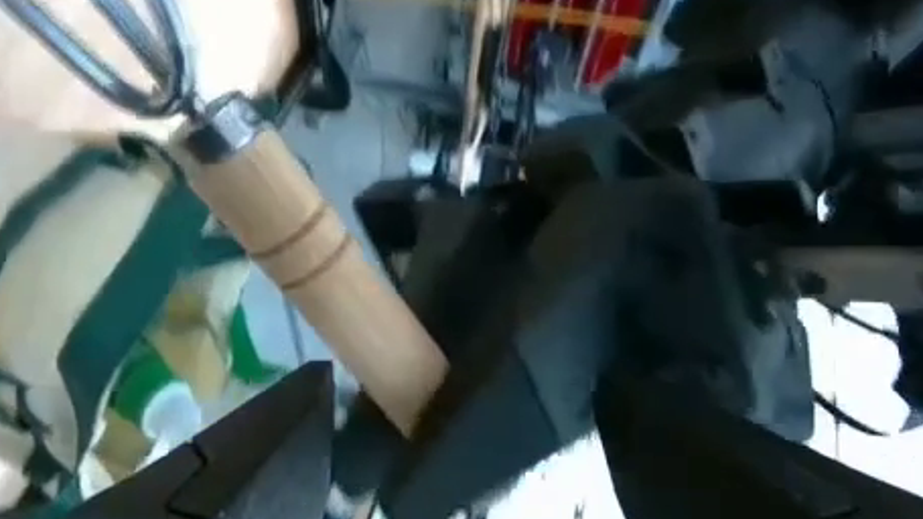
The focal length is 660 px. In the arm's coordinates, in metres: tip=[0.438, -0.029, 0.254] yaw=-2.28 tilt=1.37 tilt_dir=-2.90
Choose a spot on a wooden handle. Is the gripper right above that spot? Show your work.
Wooden handle: pixel (262, 197)
Spot straight below the gripper: (371, 362)
Offset right in the image ≈ 0.011 m (as if seen from straight overhead; perspective puts the point's pixel left of the landing spot)
Offset up in the image ≈ 0.024 m
Image right, in the arm's axes = (cos(yaw), sin(yaw)) = (cos(-2.28), sin(-2.28)) = (-0.651, -0.759)
Image up, in the arm's axes = (-sin(yaw), cos(yaw)) = (0.759, -0.651)
Move = offset right × image right + offset up × image up = 0.011 × (-0.651, -0.759) + 0.024 × (0.759, -0.651) = (0.011, -0.024) m
Goal = tip + move = (0.438, -0.029) + (0.011, -0.024) = (0.449, -0.053) m
Distance to move = √(0.011² + (-0.024)²) = 0.026 m
Lined up (within 0.02 m)? 0.026 ≥ 0.02, so no
